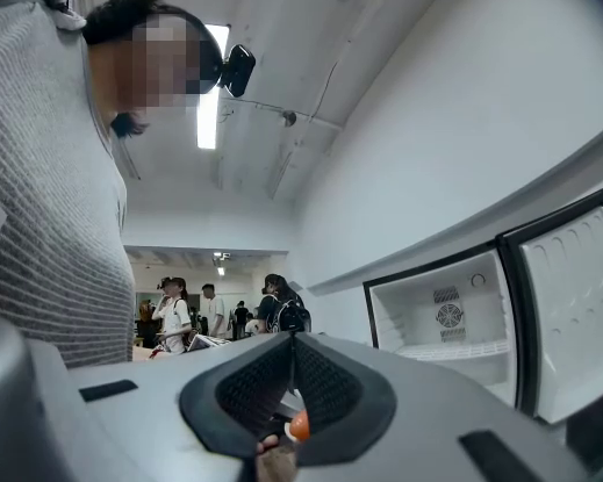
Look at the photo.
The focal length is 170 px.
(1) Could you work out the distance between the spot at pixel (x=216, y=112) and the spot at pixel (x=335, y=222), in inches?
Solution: 67.7 in
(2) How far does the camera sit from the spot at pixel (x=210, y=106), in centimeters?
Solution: 125.2 cm
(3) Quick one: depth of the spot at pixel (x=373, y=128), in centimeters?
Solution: 151.2 cm
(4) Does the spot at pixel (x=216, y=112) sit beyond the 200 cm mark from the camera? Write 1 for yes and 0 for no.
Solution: 0
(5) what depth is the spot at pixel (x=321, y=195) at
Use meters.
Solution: 2.415 m
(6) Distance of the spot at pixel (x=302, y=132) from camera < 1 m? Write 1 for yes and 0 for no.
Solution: 0
